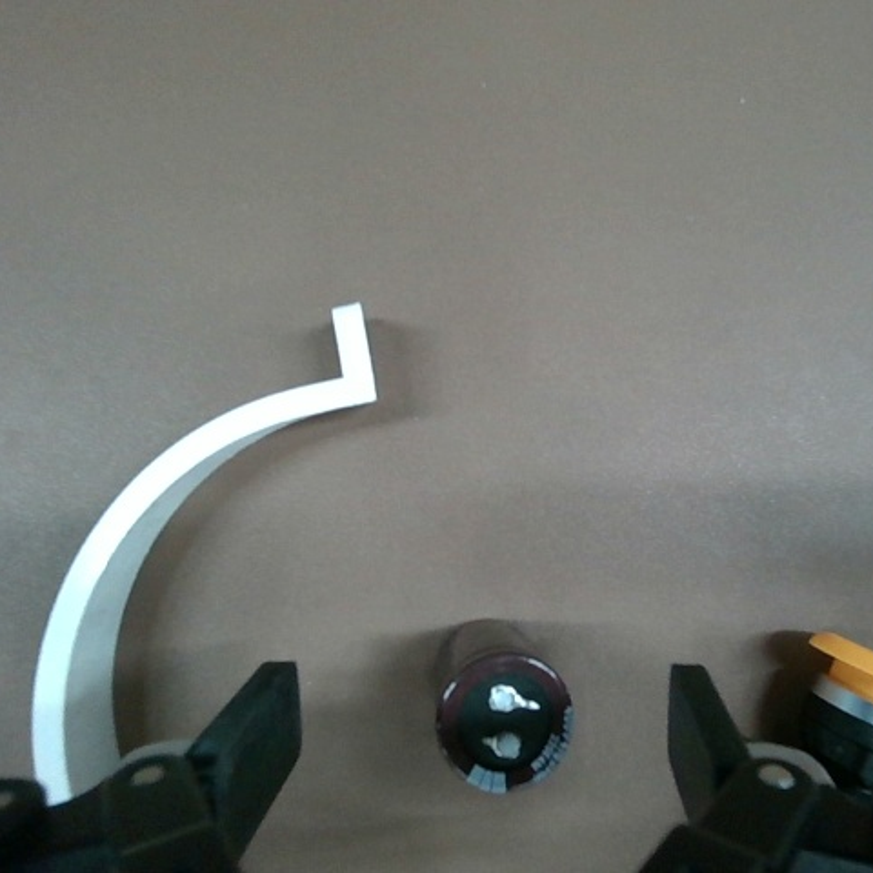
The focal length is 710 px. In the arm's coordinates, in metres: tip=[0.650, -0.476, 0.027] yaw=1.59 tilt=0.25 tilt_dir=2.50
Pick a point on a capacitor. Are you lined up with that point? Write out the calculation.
Capacitor: pixel (504, 726)
Where the gripper would land: (483, 710)
Offset right in the image ≈ 0.003 m
Offset up in the image ≈ 0.001 m
Image right, in the arm's axes = (cos(yaw), sin(yaw)) = (cos(1.59), sin(1.59)) = (-0.019, 1.000)
Image up, in the arm's axes = (-sin(yaw), cos(yaw)) = (-1.000, -0.019)
Move = offset right × image right + offset up × image up = 0.003 × (-0.019, 1.000) + 0.001 × (-1.000, -0.019) = (-0.001, 0.003) m
Target = tip + move = (0.650, -0.476) + (-0.001, 0.003) = (0.649, -0.473) m
Length of the move = √((-0.001)² + 0.003²) = 0.003 m
Lined up (within 0.02 m)? 0.003 < 0.02, so yes
